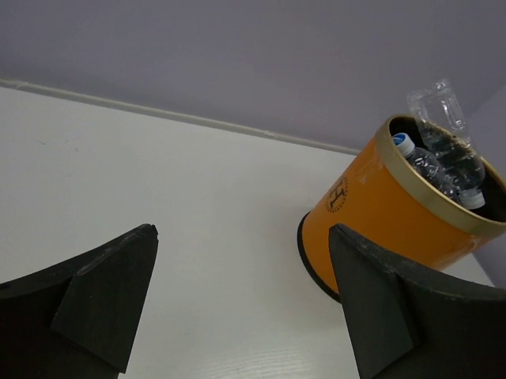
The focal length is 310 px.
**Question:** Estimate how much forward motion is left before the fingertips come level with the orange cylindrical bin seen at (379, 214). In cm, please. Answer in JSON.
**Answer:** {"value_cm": 16.4}

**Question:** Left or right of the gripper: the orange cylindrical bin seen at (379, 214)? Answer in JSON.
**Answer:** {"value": "right"}

